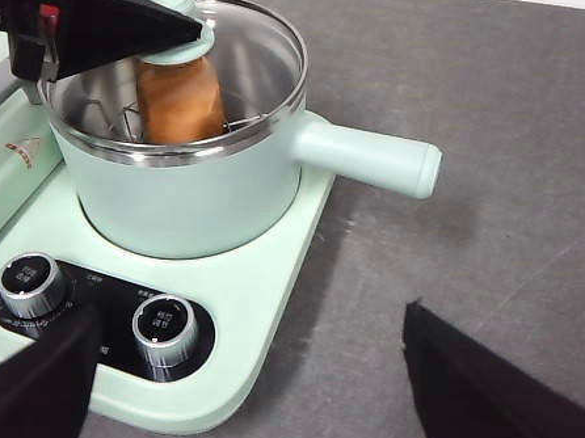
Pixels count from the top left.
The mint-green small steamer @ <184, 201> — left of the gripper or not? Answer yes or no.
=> Yes
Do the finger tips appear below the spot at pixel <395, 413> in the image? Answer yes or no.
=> No
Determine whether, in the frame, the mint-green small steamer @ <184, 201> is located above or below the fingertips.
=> Above
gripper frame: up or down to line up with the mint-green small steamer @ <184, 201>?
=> Down
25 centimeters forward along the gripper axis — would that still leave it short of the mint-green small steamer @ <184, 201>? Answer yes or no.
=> No
